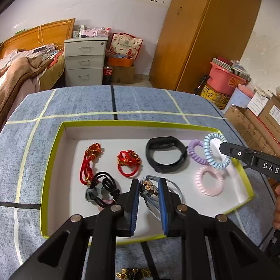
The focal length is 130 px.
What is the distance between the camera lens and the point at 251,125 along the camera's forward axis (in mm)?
508

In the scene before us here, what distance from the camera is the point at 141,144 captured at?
0.673ft

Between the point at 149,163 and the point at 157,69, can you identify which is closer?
the point at 149,163

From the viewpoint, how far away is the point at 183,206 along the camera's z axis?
0.245 feet

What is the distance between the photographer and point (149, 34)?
1260 mm

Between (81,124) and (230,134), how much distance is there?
33.9cm

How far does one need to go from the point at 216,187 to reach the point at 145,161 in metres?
0.118

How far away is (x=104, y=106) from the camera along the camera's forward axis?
260 mm

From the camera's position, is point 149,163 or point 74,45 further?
point 74,45

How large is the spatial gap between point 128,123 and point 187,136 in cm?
10.8

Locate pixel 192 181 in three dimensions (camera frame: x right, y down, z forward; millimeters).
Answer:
(75, 60, 174)

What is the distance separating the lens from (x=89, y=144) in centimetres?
18.7

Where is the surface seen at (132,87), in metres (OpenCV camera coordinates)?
(-0.023, -0.140, 0.336)

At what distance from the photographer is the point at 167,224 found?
0.211 ft

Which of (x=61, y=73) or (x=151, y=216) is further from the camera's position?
(x=61, y=73)

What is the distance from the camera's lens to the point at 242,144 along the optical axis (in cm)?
27.3

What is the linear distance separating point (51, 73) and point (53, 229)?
1.087 m

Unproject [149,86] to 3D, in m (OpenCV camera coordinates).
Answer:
(0.120, -0.692, 1.597)

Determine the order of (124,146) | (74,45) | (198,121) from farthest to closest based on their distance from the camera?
(74,45) > (198,121) > (124,146)

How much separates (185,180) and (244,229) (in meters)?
0.141

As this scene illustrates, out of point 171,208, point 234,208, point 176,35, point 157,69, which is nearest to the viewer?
point 171,208

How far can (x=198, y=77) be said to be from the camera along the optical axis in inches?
37.61

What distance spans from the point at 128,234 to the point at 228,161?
17.6 cm
